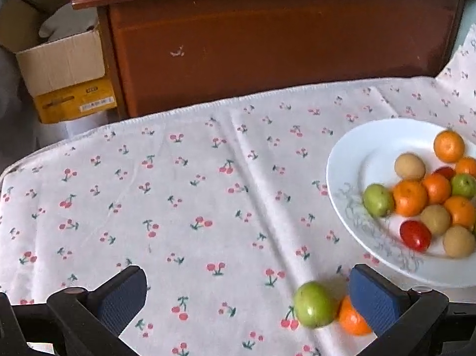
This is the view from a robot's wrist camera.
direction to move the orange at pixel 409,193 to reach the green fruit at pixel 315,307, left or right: left
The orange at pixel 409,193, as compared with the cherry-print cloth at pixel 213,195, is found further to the right in the image.
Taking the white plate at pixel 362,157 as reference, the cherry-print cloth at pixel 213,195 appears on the left side in the photo.
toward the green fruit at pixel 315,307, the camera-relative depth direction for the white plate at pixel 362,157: closer
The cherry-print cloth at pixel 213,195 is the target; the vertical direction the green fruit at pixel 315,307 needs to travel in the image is up.
